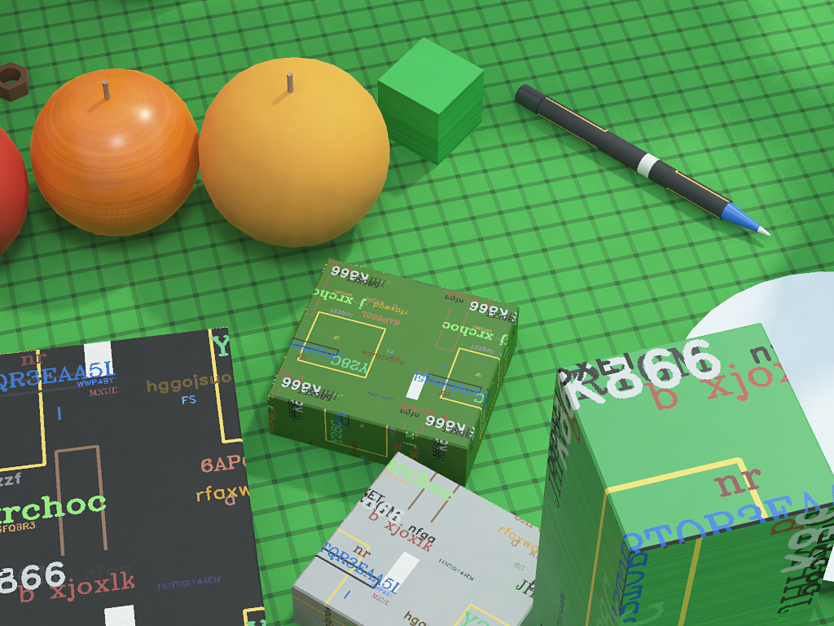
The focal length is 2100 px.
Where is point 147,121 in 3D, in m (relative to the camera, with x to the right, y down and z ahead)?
(-0.116, -0.082, 0.901)

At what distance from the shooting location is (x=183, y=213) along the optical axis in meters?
0.954

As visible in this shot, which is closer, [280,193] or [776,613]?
[776,613]

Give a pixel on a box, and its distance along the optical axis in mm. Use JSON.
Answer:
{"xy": [421, 558], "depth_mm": 811}

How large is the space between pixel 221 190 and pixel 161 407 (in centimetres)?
10.3

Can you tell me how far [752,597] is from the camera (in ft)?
2.173

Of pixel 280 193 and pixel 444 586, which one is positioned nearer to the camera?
pixel 444 586

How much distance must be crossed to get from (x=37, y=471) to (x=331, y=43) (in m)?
0.288

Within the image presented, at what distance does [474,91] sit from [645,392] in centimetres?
34.0

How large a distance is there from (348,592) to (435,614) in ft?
0.113

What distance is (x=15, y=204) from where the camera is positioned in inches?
35.48

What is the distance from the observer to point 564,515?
2.273 feet

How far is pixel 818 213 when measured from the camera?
0.957 m

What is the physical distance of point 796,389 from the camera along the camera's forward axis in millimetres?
892

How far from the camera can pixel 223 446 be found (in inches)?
33.35

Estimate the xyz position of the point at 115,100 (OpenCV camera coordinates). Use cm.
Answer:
(-13.0, -9.1, 90.2)

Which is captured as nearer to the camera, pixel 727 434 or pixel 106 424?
pixel 727 434

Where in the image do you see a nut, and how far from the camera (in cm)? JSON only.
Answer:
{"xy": [15, 87], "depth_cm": 99.1}

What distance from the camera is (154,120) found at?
903mm
